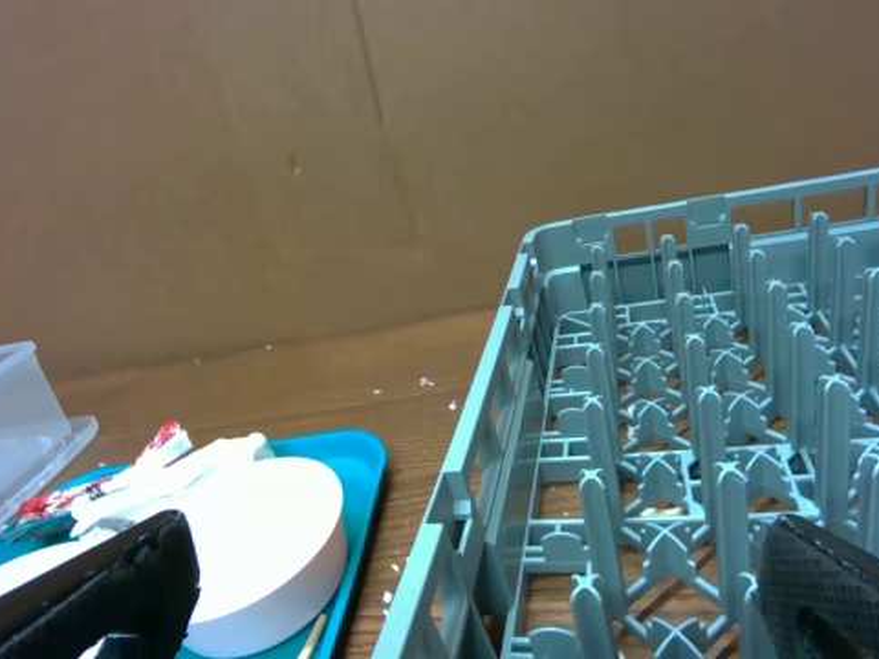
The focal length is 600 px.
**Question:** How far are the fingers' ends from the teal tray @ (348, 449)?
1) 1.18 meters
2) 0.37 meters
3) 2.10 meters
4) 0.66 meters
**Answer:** 2)

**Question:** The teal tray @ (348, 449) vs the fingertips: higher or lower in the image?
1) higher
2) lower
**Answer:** 1)

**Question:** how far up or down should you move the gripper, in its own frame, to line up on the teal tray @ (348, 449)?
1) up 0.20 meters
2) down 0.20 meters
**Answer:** 2)

